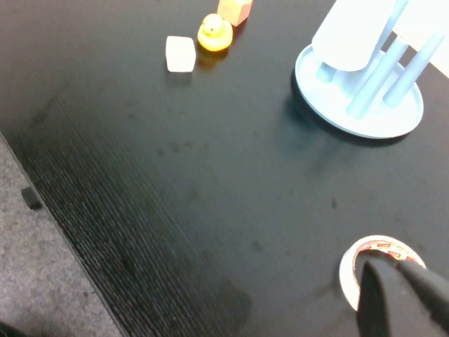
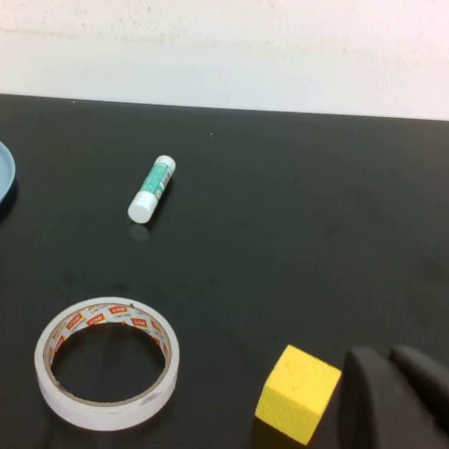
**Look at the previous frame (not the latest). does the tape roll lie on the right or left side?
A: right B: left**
A

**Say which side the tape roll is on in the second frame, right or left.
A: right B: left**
B

